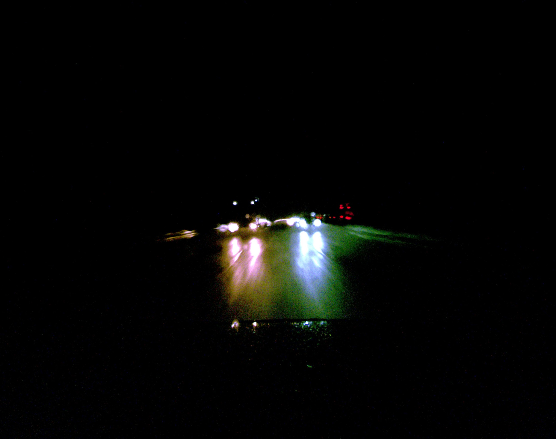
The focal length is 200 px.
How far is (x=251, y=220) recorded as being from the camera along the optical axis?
2063 centimetres

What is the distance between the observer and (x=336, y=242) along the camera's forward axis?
12276 millimetres

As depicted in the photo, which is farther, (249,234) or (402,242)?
(249,234)

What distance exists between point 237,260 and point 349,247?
20.0 feet

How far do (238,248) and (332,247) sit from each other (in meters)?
5.35

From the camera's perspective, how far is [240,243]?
46.0ft

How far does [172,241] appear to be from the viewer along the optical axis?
12127 mm

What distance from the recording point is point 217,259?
8.46 meters

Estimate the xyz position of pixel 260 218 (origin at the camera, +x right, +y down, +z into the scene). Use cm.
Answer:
(-232, -33, 2410)

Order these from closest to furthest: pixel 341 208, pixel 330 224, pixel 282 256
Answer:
pixel 282 256 < pixel 330 224 < pixel 341 208

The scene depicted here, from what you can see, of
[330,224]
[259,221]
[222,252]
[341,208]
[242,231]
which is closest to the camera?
[222,252]

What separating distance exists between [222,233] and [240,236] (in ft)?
12.8

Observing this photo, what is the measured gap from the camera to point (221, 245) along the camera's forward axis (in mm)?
13120

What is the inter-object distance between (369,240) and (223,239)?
478 inches

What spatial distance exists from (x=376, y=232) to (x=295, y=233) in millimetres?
8954

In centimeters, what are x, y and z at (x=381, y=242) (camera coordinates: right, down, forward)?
(653, 136, 1244)

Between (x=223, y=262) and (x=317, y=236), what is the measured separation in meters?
11.5

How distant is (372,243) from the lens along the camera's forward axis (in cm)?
1156

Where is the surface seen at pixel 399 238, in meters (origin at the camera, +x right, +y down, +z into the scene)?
(6.76, 0.92, 10.97)

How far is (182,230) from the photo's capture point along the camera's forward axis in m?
20.5

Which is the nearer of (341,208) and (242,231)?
(242,231)

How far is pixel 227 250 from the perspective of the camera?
1099 centimetres

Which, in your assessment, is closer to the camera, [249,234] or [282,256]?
[282,256]
